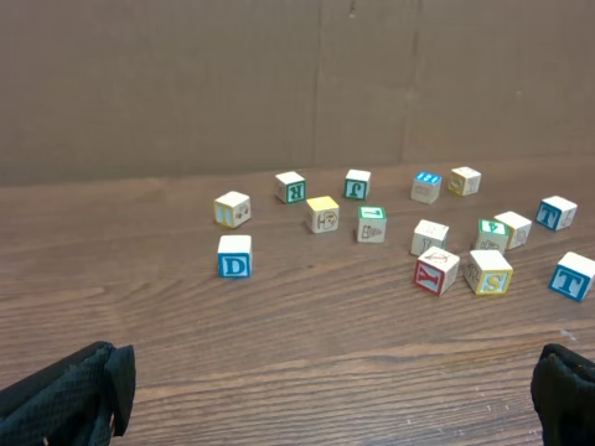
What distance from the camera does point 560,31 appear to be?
1.942 ft

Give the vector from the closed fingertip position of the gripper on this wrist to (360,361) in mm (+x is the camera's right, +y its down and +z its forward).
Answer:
(44, 72, 211)

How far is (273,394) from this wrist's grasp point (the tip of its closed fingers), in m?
0.207

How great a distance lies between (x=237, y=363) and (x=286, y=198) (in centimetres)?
25.8

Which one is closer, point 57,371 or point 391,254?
point 57,371

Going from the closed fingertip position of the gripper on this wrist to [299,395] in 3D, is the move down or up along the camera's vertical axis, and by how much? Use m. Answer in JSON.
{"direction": "down", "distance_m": 0.087}

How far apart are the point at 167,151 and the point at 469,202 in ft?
1.415

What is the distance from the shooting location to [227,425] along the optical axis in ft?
0.859

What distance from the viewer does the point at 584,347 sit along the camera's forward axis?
0.315m

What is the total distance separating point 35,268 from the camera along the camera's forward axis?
16.08 inches

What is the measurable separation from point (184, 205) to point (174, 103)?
0.148 metres

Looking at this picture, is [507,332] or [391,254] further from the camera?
[391,254]

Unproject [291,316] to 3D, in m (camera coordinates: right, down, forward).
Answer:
(-0.005, 0.081, 0.348)

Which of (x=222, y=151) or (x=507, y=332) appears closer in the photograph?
(x=507, y=332)

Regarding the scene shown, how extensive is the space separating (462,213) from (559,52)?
34.0cm

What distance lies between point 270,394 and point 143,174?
0.429 metres

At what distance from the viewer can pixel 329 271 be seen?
0.403 meters

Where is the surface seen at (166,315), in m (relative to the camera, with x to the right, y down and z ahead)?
(-0.112, 0.079, 0.350)

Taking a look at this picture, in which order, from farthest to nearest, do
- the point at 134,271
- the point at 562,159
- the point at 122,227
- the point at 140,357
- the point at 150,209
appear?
the point at 562,159 → the point at 150,209 → the point at 122,227 → the point at 134,271 → the point at 140,357

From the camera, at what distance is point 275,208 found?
1.693 feet

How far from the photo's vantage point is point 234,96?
568mm

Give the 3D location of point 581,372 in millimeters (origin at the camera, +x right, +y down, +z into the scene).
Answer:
(54, 28, 73)

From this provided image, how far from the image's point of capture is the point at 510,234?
0.429 m

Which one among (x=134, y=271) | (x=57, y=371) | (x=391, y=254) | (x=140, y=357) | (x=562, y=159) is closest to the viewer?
(x=57, y=371)

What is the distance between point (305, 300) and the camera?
1.206 feet

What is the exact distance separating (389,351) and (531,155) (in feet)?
1.823

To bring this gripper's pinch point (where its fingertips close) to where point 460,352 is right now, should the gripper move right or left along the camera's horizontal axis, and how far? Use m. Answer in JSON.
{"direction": "right", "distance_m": 0.126}
